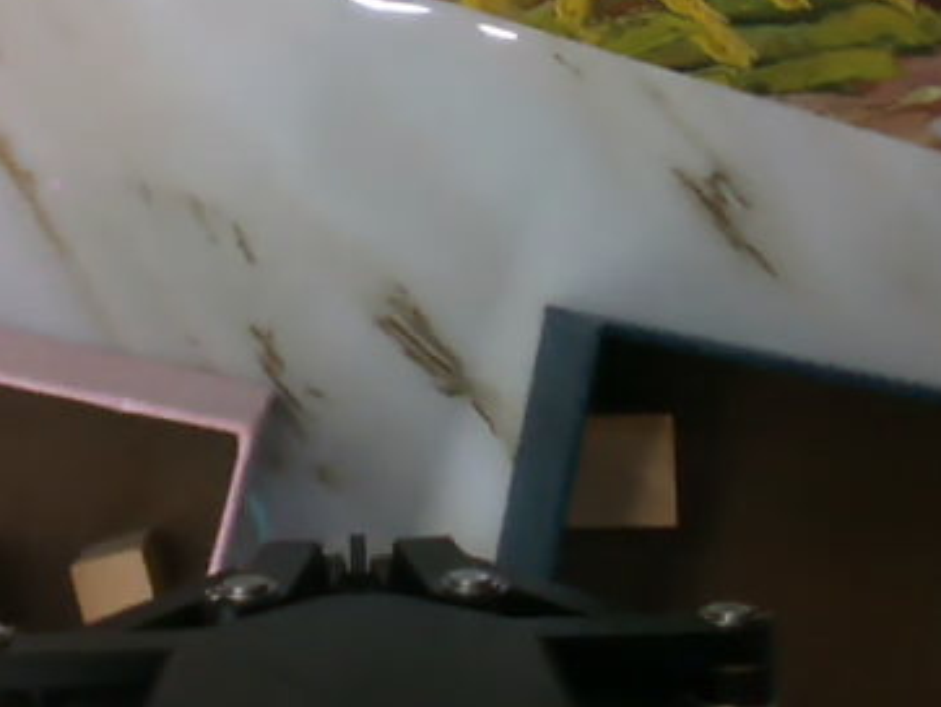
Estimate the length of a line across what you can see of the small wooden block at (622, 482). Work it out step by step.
Physical size: about 2.9 cm
Edges: (622, 417), (622, 526)
Apparent size = 526 - 417 = 109 px
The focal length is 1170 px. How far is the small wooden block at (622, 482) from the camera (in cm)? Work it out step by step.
Depth = focal length * physical size / apparent size = 1170 * 2.9 / 109 = 31.1 cm
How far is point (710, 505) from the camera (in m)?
0.343
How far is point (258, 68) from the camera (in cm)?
34.0
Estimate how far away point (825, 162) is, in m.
0.346
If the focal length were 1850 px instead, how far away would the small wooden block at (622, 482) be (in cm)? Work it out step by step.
Depth = focal length * physical size / apparent size = 1850 * 2.9 / 109 = 49.2 cm
